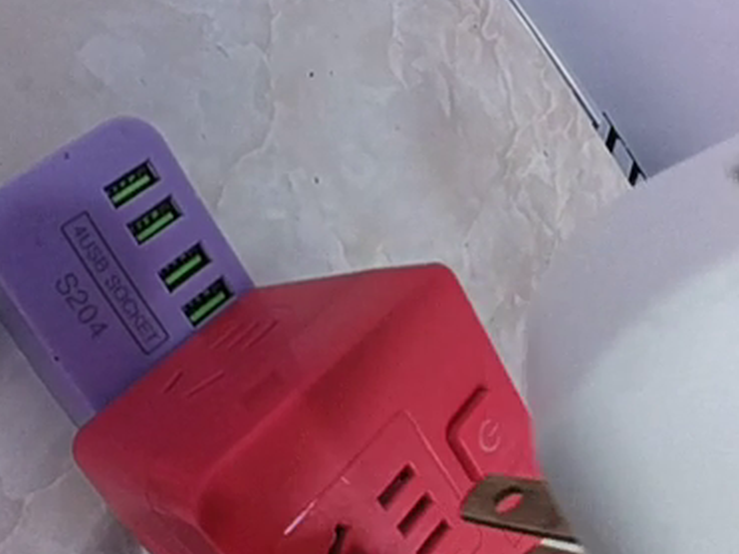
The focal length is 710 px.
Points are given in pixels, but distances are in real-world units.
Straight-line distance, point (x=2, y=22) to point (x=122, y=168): 6 cm.
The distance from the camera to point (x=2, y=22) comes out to 16 cm.
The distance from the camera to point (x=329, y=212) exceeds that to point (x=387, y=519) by 12 cm.
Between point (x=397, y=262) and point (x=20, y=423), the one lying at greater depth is point (x=397, y=262).
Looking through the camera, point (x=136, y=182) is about 15 cm away.
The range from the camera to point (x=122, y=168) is 15 cm.
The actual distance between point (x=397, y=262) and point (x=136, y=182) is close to 11 cm.
